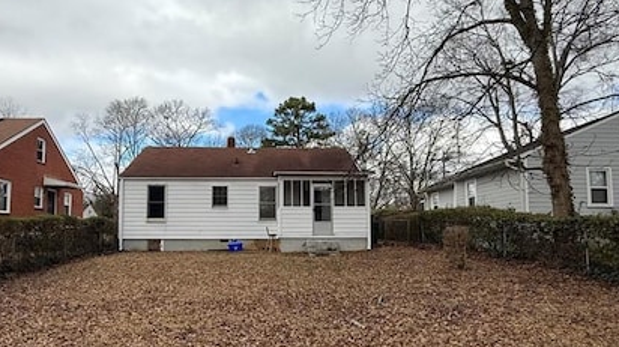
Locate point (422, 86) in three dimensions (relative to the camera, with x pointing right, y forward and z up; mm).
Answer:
(2842, 11286, 2172)

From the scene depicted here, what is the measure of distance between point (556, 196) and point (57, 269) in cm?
1350

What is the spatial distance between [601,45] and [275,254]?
11.2 m

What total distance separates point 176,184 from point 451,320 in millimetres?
12429

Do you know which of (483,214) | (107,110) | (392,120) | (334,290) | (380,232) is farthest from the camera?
(107,110)

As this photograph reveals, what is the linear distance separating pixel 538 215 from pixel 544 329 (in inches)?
247

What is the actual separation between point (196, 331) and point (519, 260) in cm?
921

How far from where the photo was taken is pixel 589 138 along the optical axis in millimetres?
17048

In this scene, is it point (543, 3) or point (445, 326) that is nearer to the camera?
point (445, 326)

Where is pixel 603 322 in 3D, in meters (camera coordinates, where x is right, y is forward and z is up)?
(4.11, 6.16, -2.12)

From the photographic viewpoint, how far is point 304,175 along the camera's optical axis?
1598cm

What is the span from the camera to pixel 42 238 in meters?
11.3

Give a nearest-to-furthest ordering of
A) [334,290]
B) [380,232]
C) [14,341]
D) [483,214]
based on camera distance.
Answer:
1. [14,341]
2. [334,290]
3. [483,214]
4. [380,232]

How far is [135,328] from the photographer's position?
565 cm

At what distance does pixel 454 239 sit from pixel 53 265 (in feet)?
37.1

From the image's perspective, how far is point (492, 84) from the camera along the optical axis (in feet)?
39.6

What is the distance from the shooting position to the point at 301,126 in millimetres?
32712

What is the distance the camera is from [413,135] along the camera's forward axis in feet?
85.6

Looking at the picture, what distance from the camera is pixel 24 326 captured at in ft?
18.4

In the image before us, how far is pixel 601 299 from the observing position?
7.47 m

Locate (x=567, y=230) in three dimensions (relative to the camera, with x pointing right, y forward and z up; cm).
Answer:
(585, 1012, -135)

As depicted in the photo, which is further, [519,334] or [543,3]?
[543,3]

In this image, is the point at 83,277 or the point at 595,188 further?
the point at 595,188
